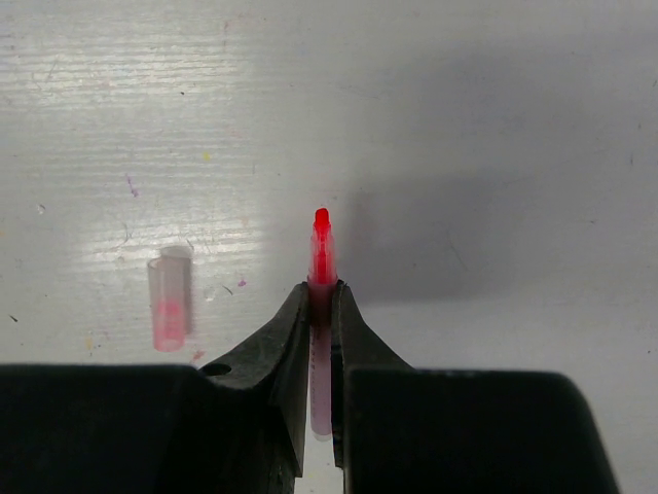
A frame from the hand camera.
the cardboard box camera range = cardboard box not found
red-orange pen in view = 1
